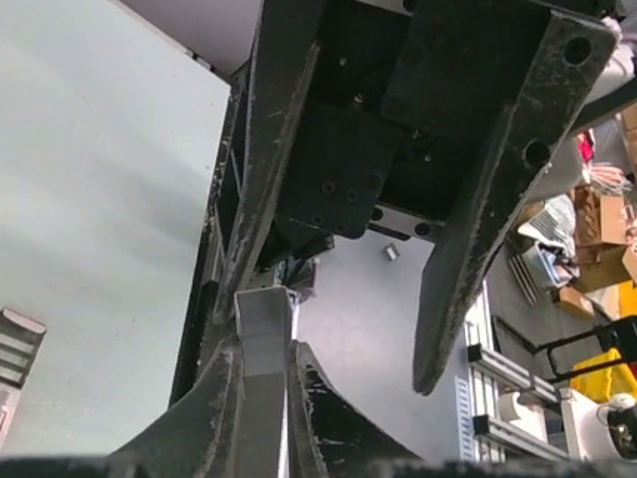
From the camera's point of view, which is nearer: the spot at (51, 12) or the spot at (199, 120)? the spot at (51, 12)
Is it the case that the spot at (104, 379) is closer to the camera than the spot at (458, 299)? no
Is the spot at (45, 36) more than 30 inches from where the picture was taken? no
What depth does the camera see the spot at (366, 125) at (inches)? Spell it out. seven inches
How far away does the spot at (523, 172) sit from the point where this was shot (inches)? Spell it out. six inches
